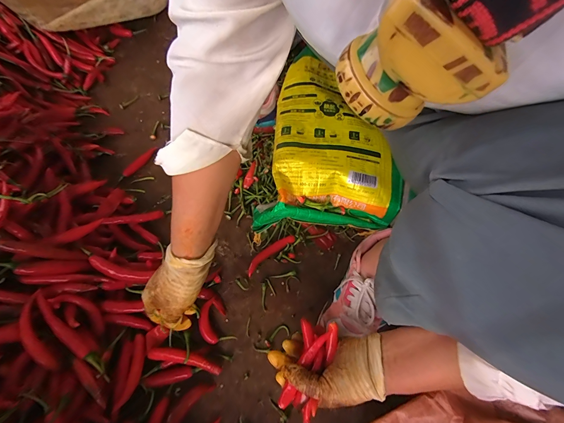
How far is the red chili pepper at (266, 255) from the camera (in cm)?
51.3
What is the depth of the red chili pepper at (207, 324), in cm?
45.0
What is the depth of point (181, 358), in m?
0.403
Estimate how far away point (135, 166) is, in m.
0.568
